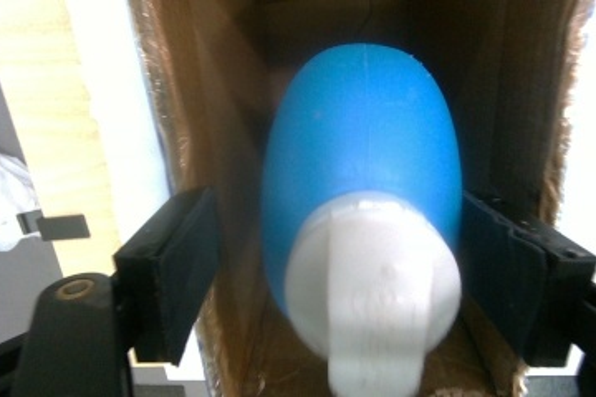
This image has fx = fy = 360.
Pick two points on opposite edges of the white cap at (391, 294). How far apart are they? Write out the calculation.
Real size ≈ 2.9 cm
Endpoints: (287, 294), (459, 294)
Size in pixels = 459 - 287 = 172 px
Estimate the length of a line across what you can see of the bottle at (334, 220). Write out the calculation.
Real size ≈ 4.5 cm
Endpoints: (262, 220), (459, 220)
Size in pixels = 459 - 262 = 197 px
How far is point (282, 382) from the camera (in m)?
0.13
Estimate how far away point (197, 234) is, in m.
0.08
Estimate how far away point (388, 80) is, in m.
0.08
